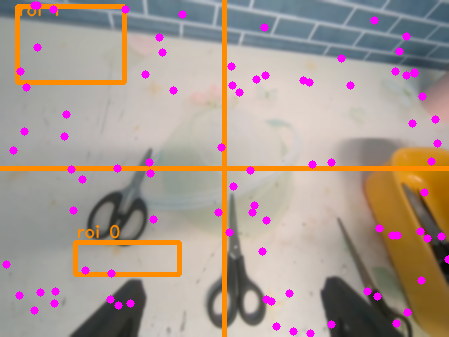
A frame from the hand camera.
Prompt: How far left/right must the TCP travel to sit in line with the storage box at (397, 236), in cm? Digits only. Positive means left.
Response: -22.0

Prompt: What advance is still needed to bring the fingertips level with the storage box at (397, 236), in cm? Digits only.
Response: 14.8

